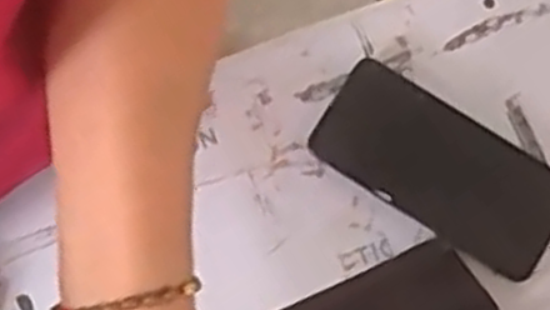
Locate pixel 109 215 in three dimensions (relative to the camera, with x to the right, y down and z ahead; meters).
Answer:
(-0.068, 0.025, 0.387)

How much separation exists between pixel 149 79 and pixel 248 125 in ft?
0.859

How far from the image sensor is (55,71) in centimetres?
39.5

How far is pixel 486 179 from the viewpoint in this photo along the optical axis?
632 millimetres

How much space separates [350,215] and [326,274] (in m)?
0.042

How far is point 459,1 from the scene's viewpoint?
661mm

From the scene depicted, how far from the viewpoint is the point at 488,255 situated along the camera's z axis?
0.618 metres

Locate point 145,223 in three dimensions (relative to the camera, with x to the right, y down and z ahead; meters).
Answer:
(-0.053, 0.028, 0.388)

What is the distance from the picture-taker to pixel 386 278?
0.631 metres

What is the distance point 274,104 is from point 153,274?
0.907 feet

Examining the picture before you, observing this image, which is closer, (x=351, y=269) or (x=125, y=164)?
(x=125, y=164)

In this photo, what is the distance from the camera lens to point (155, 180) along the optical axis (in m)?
0.391

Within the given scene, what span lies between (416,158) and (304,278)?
10.9 cm

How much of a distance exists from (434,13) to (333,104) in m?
0.099

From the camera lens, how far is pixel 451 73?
2.128ft

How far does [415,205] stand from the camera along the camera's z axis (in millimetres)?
623

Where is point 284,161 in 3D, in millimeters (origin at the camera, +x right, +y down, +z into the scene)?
(6, 5, 638)

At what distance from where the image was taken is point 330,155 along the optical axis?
2.046 ft

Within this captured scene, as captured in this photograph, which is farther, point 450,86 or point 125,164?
point 450,86

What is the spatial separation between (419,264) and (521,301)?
0.068 metres
